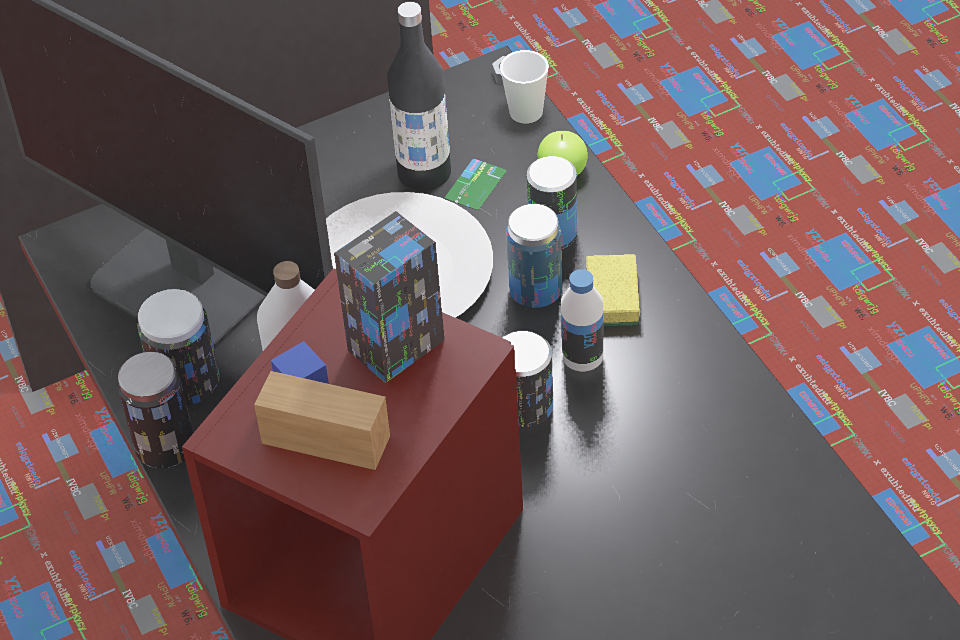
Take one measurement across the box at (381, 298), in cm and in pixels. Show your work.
Physical size ≈ 10.8 cm
Endpoints: (341, 304), (439, 290)
Size in the image = √((439 - 341)² + (304 - 290)²) = 99 px
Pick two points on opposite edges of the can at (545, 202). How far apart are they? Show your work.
Physical size ≈ 6.4 cm
Endpoints: (528, 202), (576, 202)
Size in the image = 576 - 528 = 48 px
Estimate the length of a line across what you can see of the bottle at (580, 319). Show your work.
Physical size ≈ 5.2 cm
Endpoints: (561, 320), (602, 319)
Size in the image = √((602 - 561)² + (320 - 319)²) = 41 px
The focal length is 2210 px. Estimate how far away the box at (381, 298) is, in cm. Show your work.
Distance = focal length × physical size / size in the image = 2210 × 10.8 / 99 = 241.1 cm
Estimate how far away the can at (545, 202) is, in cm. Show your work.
Distance = focal length × physical size / size in the image = 2210 × 6.4 / 48 = 294.7 cm
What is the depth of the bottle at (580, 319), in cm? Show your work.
Distance = focal length × physical size / size in the image = 2210 × 5.2 / 41 = 280.3 cm
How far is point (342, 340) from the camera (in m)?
2.502
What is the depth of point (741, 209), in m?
3.946
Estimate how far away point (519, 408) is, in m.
2.774
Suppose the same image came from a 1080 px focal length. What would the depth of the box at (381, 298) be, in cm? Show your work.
Distance = focal length × physical size / size in the image = 1080 × 10.8 / 99 = 117.8 cm
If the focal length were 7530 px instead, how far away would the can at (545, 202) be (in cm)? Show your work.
Distance = focal length × physical size / size in the image = 7530 × 6.4 / 48 = 1004.0 cm
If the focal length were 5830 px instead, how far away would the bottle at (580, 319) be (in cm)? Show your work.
Distance = focal length × physical size / size in the image = 5830 × 5.2 / 41 = 739.4 cm
